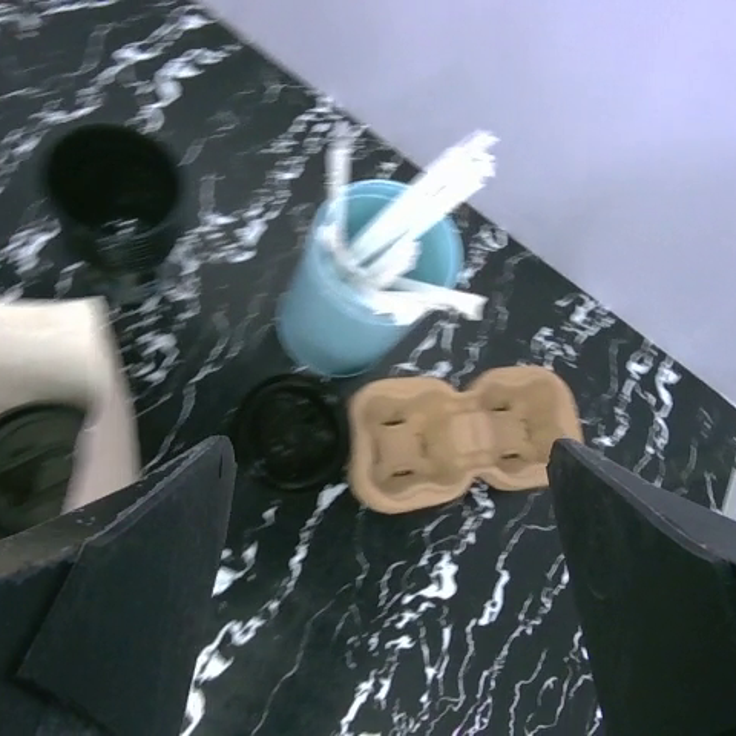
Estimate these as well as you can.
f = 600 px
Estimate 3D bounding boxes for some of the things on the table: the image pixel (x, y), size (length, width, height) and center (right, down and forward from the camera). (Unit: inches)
1. black cup: [115, 192]; [3.5, 3.3, 5.5]; [-7.2, -4.0, 18.0] in

